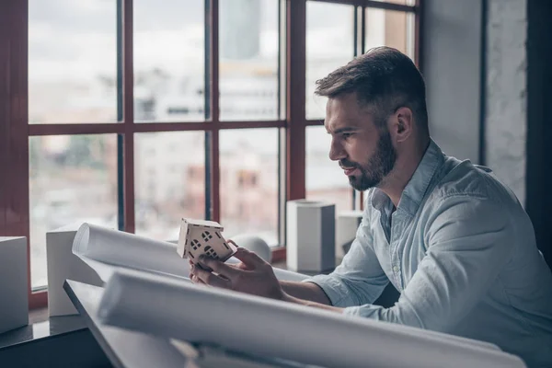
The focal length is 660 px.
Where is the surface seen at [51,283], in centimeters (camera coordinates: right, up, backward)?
(-52, -23, -154)

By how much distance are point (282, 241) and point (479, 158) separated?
91cm

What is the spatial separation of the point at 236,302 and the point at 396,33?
2238 millimetres

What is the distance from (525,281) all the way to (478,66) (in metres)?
1.49

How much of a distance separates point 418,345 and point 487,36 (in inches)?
86.6

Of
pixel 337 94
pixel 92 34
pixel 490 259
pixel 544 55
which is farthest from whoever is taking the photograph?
pixel 544 55

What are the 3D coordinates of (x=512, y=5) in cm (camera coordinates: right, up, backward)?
(90, 68, -254)

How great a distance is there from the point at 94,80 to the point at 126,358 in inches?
49.0

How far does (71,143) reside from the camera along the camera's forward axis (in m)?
1.78

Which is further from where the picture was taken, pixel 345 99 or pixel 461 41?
pixel 461 41

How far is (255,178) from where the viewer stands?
2.25 meters

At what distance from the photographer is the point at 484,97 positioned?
2633 millimetres

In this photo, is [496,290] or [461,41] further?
[461,41]

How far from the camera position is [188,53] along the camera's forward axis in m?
2.02

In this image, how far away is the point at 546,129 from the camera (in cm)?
259

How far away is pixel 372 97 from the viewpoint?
1.39 m

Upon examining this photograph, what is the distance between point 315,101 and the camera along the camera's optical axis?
2312 mm

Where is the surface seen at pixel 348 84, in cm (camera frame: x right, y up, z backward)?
(15, 21, -140)

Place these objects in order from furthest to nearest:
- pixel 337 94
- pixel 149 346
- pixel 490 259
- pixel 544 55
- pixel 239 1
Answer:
pixel 544 55 > pixel 239 1 > pixel 337 94 > pixel 490 259 > pixel 149 346

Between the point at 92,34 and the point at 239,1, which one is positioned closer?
the point at 92,34

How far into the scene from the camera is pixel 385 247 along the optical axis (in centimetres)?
156

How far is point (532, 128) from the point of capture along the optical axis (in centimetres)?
254

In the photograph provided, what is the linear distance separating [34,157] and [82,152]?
133 mm
